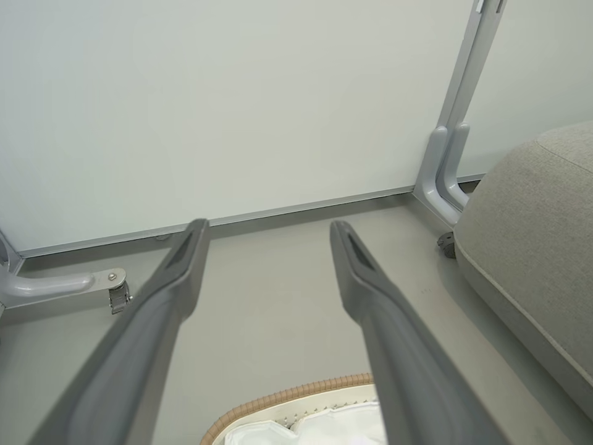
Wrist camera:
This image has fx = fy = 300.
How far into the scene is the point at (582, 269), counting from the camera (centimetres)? 40.1
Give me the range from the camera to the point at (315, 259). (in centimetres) 70.1
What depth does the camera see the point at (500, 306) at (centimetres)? 53.4
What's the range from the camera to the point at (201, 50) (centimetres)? 45.2
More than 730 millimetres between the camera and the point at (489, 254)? No
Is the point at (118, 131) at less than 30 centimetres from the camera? No
